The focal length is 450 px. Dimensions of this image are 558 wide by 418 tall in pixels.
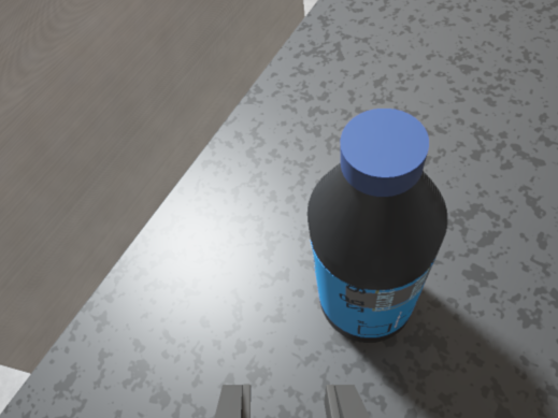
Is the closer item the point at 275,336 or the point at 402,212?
the point at 402,212

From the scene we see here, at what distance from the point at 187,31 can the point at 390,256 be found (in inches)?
26.19

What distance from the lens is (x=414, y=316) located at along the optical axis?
0.30 m

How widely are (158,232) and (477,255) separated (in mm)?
233

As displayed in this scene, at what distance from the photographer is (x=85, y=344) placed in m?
0.32

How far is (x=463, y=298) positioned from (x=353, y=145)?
188 millimetres

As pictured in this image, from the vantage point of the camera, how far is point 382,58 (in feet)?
1.35

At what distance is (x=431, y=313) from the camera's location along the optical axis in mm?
300

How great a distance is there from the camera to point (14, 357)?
2.274ft

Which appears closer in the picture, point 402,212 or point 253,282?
point 402,212

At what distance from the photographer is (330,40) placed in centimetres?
43.3

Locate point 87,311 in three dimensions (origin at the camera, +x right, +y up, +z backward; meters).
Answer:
(-0.142, -0.075, -0.329)

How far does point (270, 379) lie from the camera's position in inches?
11.48

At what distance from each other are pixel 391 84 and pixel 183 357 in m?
0.28

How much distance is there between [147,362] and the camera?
30.6 cm

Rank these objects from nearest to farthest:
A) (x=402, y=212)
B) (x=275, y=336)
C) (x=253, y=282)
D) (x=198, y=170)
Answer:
1. (x=402, y=212)
2. (x=275, y=336)
3. (x=253, y=282)
4. (x=198, y=170)

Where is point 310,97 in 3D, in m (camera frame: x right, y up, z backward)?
(0.028, 0.100, -0.402)
